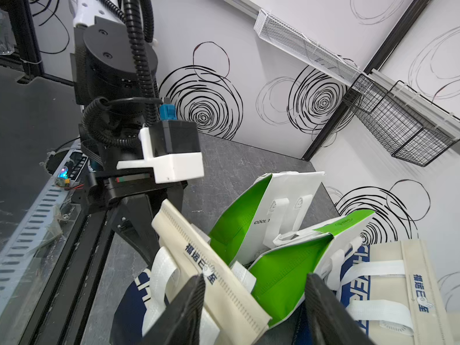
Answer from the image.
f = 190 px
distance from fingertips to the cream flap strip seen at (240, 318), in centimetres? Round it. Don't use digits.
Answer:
five centimetres
